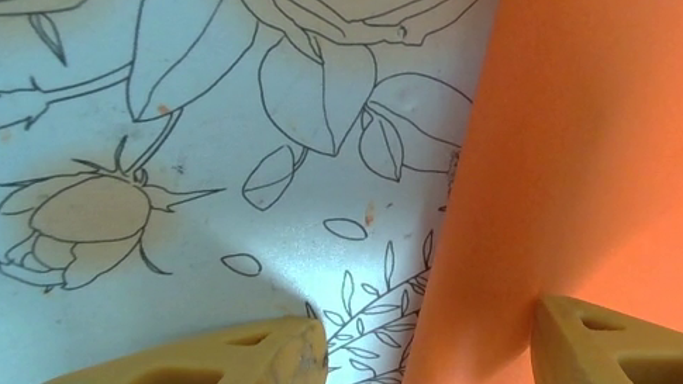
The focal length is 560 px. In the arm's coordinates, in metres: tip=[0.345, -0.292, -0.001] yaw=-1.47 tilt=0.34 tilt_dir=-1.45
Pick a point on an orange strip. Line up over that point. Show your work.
Orange strip: pixel (668, 104)
Spot straight below the gripper: (417, 326)
Error right in the picture ~ 0.044 m
Error up in the picture ~ 0.034 m
Picture right, in the arm's axes = (cos(yaw), sin(yaw)) = (cos(-1.47), sin(-1.47)) = (0.101, -0.995)
Picture up, in the arm's axes = (-sin(yaw), cos(yaw)) = (0.995, 0.101)
Move = error right * picture right + error up * picture up = 0.044 * (0.101, -0.995) + 0.034 * (0.995, 0.101) = (0.038, -0.040) m
Goal = tip + move = (0.345, -0.292) + (0.038, -0.040) = (0.383, -0.332) m
Distance to move = sqrt(0.038**2 + (-0.040)**2) = 0.055 m
Lined up before moving (within 0.02 m)? 0.055 >= 0.02, so no
